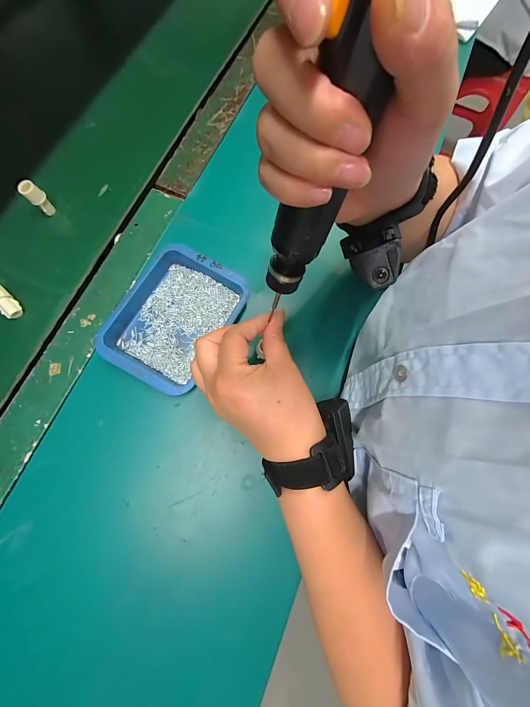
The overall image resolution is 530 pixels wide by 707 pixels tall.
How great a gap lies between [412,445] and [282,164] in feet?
0.556

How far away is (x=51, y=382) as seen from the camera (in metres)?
0.312

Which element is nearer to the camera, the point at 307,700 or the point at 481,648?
the point at 481,648

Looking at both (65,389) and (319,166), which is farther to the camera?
(65,389)

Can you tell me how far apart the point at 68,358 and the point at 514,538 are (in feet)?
1.284

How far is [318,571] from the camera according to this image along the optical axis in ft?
0.705

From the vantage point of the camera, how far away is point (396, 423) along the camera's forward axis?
0.617 feet

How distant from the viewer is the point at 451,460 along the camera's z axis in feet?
0.501

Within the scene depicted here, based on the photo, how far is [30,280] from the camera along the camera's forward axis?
0.351 metres

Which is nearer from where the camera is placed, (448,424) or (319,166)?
(319,166)

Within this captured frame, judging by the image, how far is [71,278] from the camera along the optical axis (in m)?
0.356

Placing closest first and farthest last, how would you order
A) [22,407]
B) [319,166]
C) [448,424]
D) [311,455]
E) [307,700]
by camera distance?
[319,166], [448,424], [311,455], [22,407], [307,700]

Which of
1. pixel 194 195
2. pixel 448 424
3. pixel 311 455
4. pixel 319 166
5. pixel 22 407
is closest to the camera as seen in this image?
pixel 319 166

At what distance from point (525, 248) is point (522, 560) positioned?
0.554 ft

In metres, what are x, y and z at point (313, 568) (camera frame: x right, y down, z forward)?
(0.037, 0.163, 0.216)

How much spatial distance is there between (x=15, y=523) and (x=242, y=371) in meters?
0.286

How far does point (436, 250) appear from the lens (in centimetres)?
23.7

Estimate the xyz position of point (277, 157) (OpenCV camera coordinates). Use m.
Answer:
(0.006, -0.090, 0.131)

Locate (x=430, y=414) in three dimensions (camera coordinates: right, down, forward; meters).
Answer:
(0.099, 0.037, 0.171)

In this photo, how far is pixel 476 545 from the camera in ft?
0.436

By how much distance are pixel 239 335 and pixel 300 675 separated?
1687 millimetres

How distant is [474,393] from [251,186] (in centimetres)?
37.6

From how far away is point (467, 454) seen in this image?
0.487 ft
